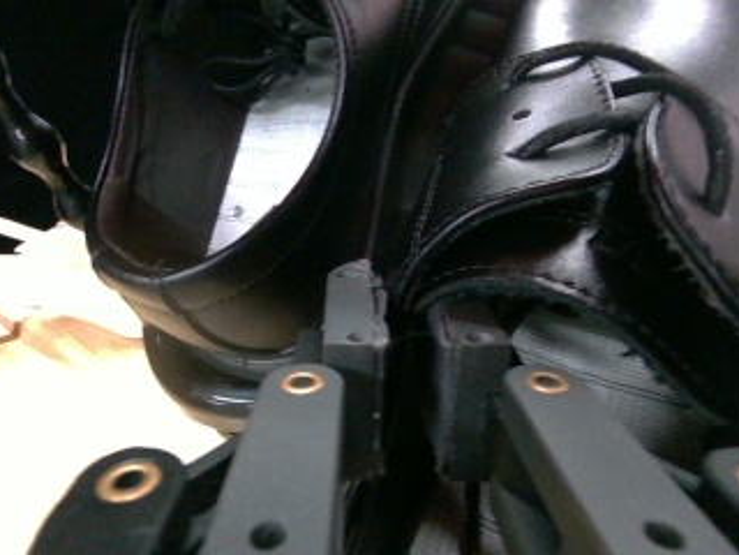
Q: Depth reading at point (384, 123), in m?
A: Roughly 0.154 m.
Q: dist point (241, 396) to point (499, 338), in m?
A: Roughly 0.141 m.
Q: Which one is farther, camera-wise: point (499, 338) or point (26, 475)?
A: Point (26, 475).
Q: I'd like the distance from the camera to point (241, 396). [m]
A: Roughly 0.196 m.
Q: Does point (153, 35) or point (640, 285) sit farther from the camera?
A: Point (153, 35).
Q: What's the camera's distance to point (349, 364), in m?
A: Roughly 0.079 m.
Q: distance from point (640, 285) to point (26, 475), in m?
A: Roughly 0.361 m.
